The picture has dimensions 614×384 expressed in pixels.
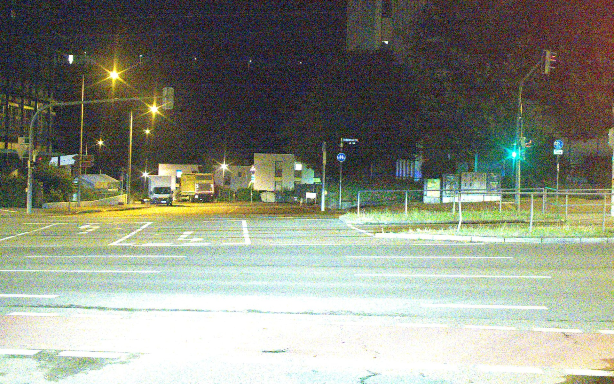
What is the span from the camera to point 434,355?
32.0 feet

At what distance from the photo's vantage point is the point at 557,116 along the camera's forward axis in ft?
203

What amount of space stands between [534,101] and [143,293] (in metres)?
39.0

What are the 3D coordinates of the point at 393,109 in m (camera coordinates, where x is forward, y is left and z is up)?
(57.51, -4.66, 4.11)

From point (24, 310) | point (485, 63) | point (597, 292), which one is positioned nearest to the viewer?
point (24, 310)

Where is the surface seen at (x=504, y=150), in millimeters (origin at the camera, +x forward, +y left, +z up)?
(50848, -9258, 1726)

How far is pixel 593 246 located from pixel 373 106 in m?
36.0

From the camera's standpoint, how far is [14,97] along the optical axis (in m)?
68.9

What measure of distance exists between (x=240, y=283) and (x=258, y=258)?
4.32 metres

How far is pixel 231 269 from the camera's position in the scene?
18.0 m

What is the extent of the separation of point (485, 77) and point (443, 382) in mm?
44826

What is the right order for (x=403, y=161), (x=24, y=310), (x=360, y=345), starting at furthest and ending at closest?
(x=403, y=161), (x=24, y=310), (x=360, y=345)

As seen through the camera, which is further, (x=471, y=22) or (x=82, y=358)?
(x=471, y=22)

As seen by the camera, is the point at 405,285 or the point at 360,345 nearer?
the point at 360,345

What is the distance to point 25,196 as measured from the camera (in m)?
56.7

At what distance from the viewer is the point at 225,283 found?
15.8 m

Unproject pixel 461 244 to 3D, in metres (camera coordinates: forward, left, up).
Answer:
(23.02, -3.28, -1.19)

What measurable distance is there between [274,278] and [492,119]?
36290 millimetres

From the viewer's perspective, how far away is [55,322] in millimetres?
11358

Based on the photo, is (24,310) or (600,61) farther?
(600,61)

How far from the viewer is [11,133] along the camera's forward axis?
68466 millimetres

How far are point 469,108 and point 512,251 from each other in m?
30.0

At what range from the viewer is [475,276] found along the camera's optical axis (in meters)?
17.1
